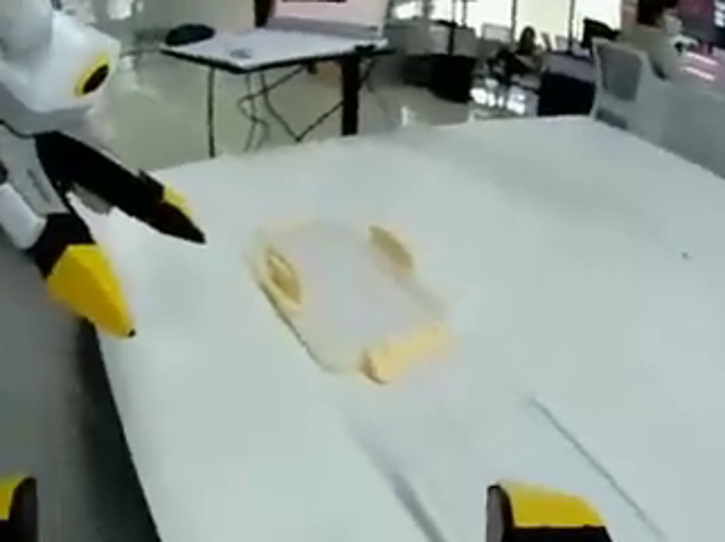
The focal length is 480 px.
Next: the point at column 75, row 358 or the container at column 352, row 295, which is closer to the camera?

The point at column 75, row 358 is nearer.

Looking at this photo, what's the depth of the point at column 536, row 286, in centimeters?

Approximately 41.0 cm.

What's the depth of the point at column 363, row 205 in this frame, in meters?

Estimated at 0.524 m.

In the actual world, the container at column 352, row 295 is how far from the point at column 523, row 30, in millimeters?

5805 mm or so.

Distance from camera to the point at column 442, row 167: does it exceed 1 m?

No

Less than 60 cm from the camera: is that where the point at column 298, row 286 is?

Yes

